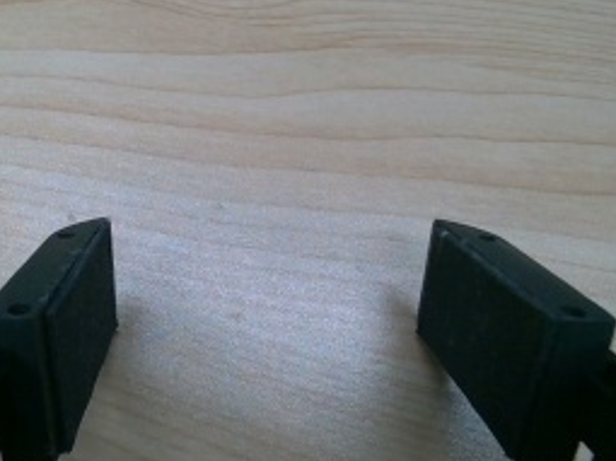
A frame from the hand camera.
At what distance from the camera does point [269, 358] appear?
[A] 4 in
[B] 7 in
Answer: A
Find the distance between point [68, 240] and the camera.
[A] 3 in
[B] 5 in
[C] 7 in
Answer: A
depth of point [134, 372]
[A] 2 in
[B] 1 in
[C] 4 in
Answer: C
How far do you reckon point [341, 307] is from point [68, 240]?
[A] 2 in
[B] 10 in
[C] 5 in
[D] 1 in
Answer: A
